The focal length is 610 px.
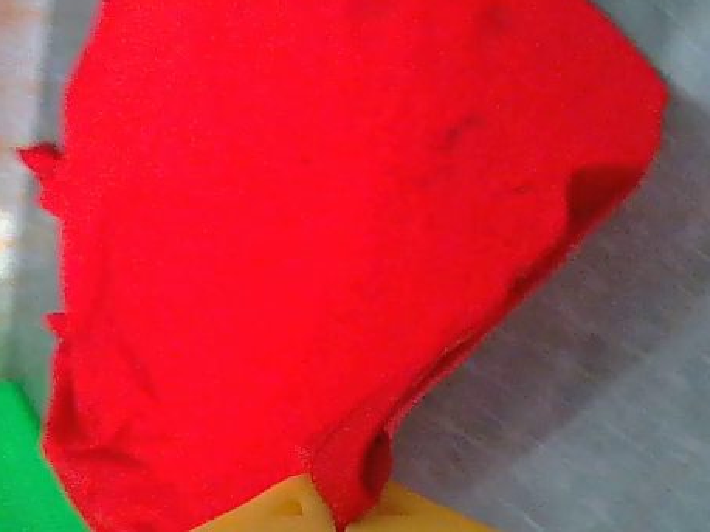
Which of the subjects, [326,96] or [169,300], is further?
[169,300]

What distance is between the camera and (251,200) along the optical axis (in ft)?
1.062

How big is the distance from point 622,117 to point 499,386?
0.118m

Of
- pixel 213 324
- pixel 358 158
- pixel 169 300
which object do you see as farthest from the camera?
pixel 169 300

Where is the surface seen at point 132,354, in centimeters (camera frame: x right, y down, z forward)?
(-16.5, 6.5, 44.3)

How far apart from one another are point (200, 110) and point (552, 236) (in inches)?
8.37

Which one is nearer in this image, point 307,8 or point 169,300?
point 307,8

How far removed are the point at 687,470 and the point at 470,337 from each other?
3.56 inches

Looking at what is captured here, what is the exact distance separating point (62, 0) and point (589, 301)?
0.442m

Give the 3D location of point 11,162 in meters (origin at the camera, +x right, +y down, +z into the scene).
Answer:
(-0.340, -0.103, 0.592)

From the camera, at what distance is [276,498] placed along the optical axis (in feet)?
0.266

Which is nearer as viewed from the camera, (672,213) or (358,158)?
(672,213)

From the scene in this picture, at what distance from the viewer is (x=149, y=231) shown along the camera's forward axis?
1.286 ft

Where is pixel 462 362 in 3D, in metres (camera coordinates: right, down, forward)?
(0.047, 0.042, 0.266)

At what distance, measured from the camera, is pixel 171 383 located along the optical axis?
411mm

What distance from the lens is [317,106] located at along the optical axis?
283mm

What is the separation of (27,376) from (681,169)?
77.7cm

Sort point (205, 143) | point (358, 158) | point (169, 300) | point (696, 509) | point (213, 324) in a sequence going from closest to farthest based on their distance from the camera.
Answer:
point (696, 509), point (358, 158), point (205, 143), point (213, 324), point (169, 300)

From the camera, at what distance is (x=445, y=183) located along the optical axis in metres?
0.246

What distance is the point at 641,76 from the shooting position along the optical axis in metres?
0.190

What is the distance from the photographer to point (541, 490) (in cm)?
25.2

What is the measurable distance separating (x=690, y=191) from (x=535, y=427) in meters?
0.111

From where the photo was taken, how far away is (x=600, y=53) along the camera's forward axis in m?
0.196
